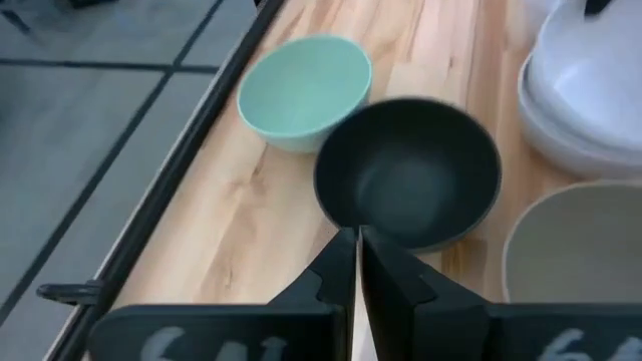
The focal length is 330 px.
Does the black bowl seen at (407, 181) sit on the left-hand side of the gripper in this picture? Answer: Nope
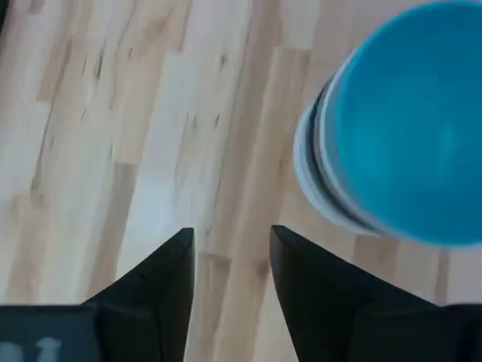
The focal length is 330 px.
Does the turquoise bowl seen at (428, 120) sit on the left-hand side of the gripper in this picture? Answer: Nope
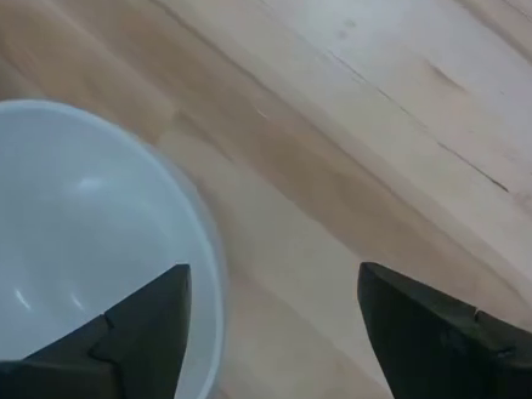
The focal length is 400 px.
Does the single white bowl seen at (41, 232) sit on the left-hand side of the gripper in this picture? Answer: Yep
